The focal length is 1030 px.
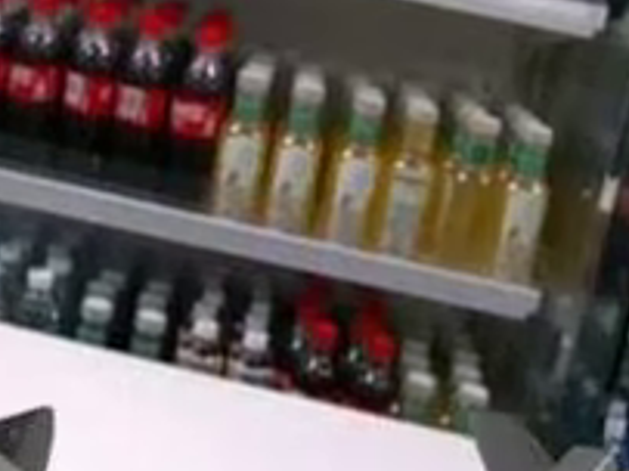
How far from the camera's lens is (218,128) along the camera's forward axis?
130.7 cm

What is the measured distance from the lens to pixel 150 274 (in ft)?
4.973

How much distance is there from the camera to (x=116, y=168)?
1.314m

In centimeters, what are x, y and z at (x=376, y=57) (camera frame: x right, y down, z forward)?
(9.1, -27.6, 158.7)

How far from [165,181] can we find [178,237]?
0.278ft

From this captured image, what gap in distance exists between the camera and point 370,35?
62.16 inches

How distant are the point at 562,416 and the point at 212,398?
0.788 m

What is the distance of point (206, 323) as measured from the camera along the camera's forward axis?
1.356 m

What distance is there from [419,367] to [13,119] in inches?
24.84

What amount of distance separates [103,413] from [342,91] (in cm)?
88.6

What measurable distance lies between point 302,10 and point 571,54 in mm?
410

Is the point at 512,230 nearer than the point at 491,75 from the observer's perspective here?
Yes

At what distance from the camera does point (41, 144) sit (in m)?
1.309

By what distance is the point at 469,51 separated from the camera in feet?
5.214

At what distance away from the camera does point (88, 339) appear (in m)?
1.338

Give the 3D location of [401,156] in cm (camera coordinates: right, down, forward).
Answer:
(10.6, -10.1, 131.1)

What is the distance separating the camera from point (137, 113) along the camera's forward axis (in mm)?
1290

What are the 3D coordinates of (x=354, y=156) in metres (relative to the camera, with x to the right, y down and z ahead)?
(0.047, -0.102, 1.311)

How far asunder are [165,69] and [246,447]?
0.845 m
